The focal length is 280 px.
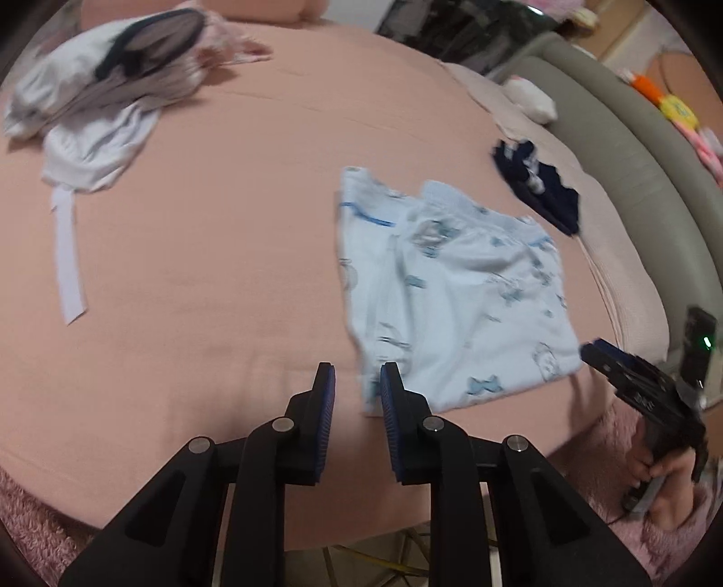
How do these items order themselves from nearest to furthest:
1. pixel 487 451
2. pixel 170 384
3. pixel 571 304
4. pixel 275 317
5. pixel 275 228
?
pixel 487 451
pixel 170 384
pixel 275 317
pixel 275 228
pixel 571 304

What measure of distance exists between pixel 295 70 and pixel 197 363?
0.417 m

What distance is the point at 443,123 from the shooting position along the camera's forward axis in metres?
0.390

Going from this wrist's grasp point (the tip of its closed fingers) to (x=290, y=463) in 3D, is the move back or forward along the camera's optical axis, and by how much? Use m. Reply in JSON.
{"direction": "back", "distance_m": 0.066}

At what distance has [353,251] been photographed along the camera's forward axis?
0.169 meters

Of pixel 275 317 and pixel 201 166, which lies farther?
pixel 201 166

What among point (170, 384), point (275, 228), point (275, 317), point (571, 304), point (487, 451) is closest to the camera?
point (487, 451)

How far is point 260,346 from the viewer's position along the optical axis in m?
0.128

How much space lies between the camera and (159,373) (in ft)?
0.332

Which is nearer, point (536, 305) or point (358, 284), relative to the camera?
point (358, 284)

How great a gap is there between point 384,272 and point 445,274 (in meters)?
0.045

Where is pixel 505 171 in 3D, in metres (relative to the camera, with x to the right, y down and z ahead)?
(0.247, -0.210, 0.376)

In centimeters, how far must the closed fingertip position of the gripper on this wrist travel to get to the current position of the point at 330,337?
2.4

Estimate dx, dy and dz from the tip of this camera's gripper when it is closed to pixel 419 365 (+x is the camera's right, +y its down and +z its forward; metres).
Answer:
(0.034, 0.001, 0.014)

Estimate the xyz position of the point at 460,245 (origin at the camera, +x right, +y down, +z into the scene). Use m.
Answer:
(0.076, -0.039, 0.191)

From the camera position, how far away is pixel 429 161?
0.288 meters

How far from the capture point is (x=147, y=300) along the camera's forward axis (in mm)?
112

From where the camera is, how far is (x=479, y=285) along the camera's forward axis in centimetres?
18.9

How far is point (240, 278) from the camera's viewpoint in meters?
0.139

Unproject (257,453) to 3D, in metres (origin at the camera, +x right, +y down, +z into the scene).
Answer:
(-0.026, 0.041, 0.063)

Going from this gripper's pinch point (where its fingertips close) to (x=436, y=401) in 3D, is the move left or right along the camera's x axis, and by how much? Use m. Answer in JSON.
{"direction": "right", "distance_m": 0.044}

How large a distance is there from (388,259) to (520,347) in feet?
0.403

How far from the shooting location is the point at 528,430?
0.171 metres

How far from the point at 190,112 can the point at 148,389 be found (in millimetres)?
245

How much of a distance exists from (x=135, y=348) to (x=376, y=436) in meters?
0.127

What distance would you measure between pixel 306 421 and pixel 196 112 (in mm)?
277

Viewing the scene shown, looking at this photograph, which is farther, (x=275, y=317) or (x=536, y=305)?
(x=536, y=305)
